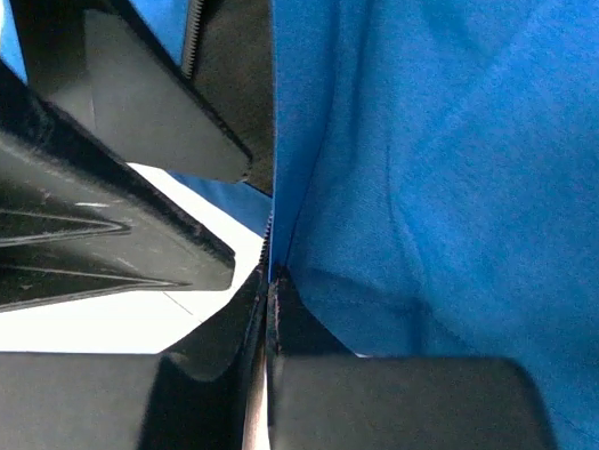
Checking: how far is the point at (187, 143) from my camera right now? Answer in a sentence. The distance from the camera to the point at (187, 143) is 15.7 centimetres.
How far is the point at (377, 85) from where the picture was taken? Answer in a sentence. The camera is separated from the point at (377, 85) by 14.0 centimetres.
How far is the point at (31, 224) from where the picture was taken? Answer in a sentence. The estimated depth of the point at (31, 224) from the camera is 10.6 centimetres.
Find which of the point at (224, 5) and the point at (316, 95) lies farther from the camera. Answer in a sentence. Between the point at (316, 95) and the point at (224, 5), the one that lies farther from the camera is the point at (224, 5).
